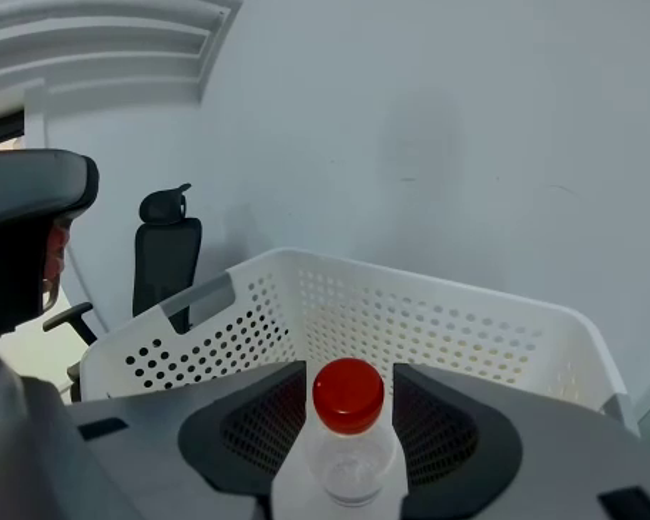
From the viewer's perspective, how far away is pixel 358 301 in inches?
9.66

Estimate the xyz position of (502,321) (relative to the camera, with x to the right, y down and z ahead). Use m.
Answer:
(0.158, 0.057, 0.154)

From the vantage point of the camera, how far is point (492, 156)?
0.43 meters

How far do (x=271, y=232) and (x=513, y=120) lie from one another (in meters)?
1.06

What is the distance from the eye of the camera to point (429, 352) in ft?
0.69

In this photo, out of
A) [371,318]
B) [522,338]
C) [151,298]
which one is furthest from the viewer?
[151,298]

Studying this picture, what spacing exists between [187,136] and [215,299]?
140.3 centimetres

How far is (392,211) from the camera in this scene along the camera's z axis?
67.3 centimetres

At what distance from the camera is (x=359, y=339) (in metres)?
0.27

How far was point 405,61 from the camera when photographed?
1.496 feet

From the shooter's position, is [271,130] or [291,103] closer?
[291,103]

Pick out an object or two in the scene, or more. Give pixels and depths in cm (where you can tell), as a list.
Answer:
- basket [436,312]: 19.1 cm
- clear plastic bottle [351,468]

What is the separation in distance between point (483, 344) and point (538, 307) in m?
0.06

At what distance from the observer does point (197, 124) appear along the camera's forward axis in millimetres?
1138

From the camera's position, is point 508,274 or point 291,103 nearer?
point 508,274

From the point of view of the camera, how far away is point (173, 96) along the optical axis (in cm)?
96.8

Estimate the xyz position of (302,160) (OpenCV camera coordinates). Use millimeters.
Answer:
(-93, -394, 810)

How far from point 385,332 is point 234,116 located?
1.21 m
